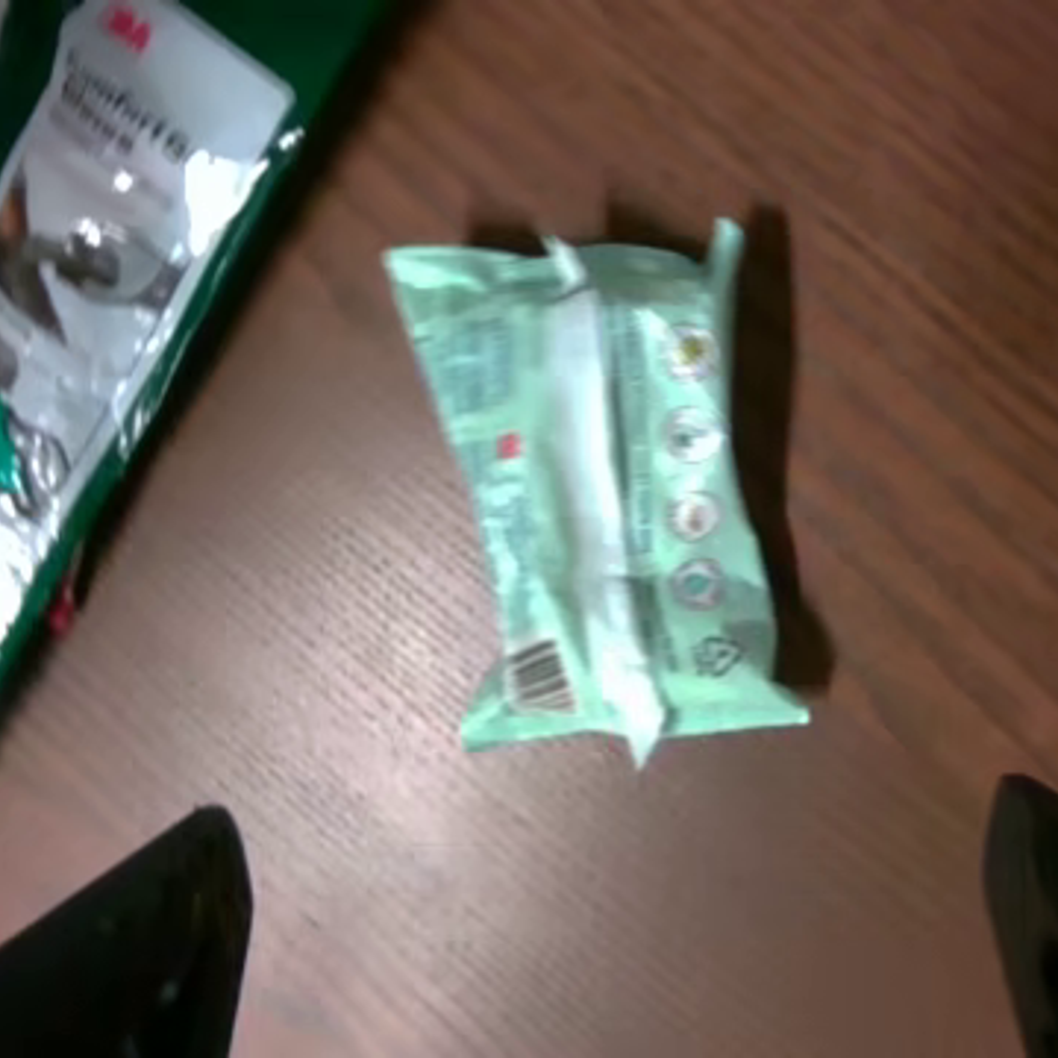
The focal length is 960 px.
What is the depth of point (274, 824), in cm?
28.5
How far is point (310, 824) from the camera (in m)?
0.283
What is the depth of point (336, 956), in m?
0.289
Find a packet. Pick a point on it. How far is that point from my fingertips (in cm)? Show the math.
Where the fingertips would meet: at (591, 875), depth ≈ 9.5 cm
Packet: at (574, 342), depth ≈ 20.6 cm
Ahead = object depth − fingertip depth = 20.6 − 9.5 = 11.1 cm
Right of the fingertips ≈ -0.4 cm
Down from the fingertips ≈ -7.4 cm
Straight-line distance = √(ahead² + right² + down²) = √(11.1² + (-0.4)² + (-7.4)²) = 13.3 cm
